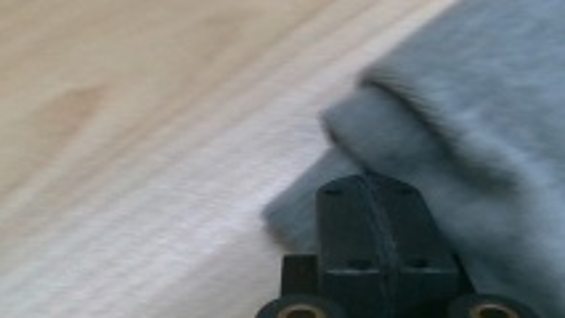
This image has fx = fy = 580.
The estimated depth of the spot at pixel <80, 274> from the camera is 113 mm.
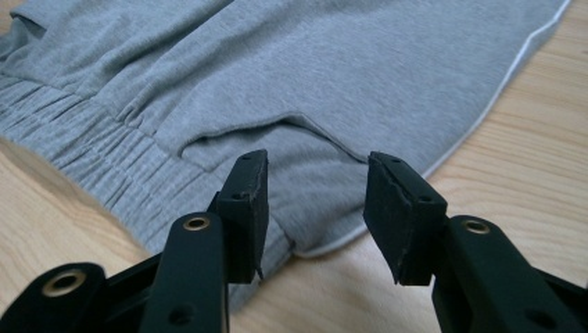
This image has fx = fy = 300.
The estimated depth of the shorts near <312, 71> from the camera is 192 mm.
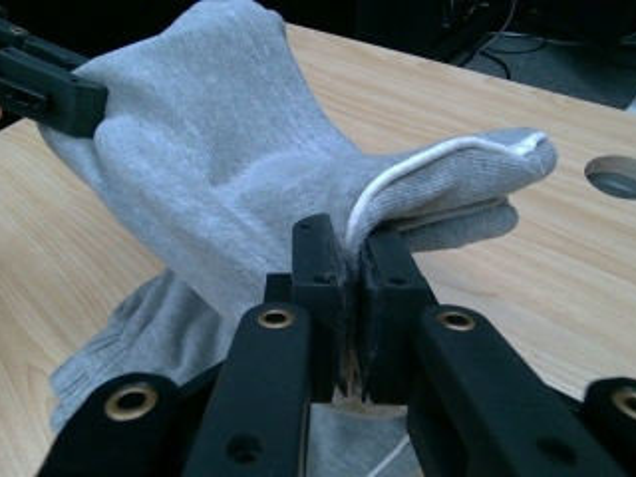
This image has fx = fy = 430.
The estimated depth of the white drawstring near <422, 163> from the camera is 95 mm.
